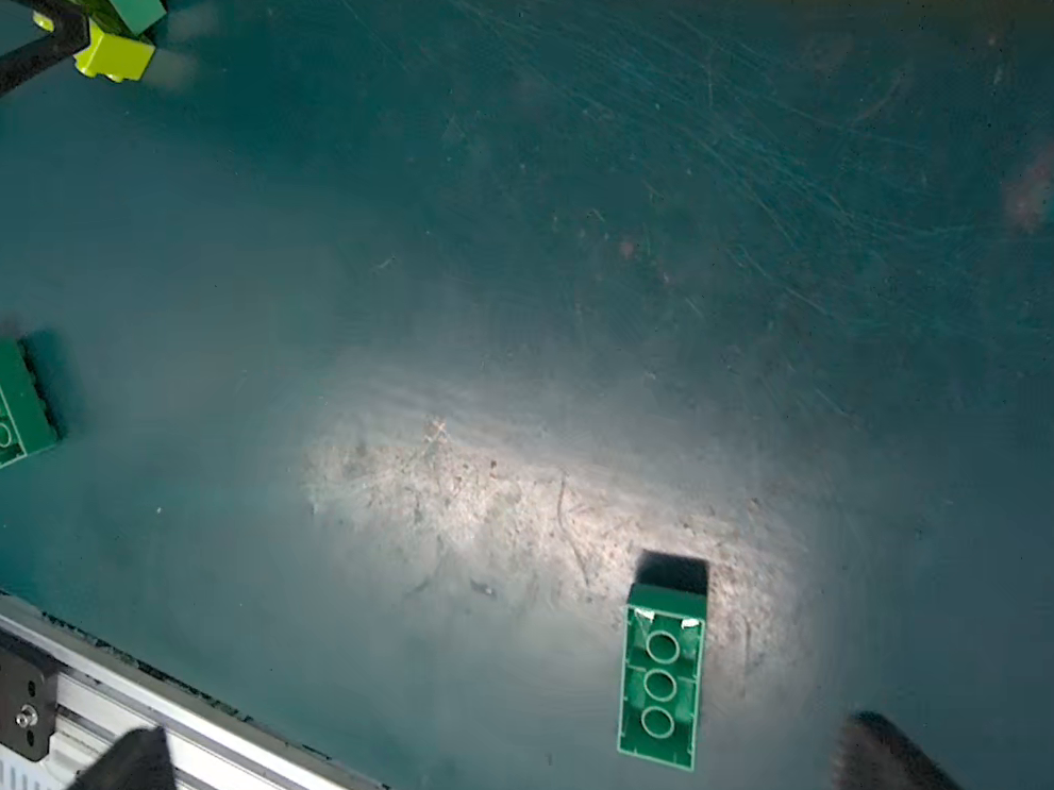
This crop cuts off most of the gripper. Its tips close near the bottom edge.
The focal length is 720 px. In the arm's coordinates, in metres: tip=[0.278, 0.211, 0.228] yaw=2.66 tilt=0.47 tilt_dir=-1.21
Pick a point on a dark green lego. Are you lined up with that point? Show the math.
Dark green lego: pixel (667, 614)
Going straight down, the gripper lands at: (653, 401)
Error right in the picture ≈ 0.011 m
Error up in the picture ≈ -0.075 m
Picture right, in the arm's axes = (cos(yaw), sin(yaw)) = (cos(2.66), sin(2.66)) = (-0.886, 0.463)
Picture up, in the arm's axes = (-sin(yaw), cos(yaw)) = (-0.463, -0.886)
Move = error right * picture right + error up * picture up = 0.011 * (-0.886, 0.463) + (-0.075) * (-0.463, -0.886) = (0.025, 0.072) m
Goal = tip + move = (0.278, 0.211) + (0.025, 0.072) = (0.303, 0.283) m
Length of the move = sqrt(0.025^2 + 0.072^2) = 0.076 m
Lined up (within 0.02 m)? 0.076 >= 0.02, so no
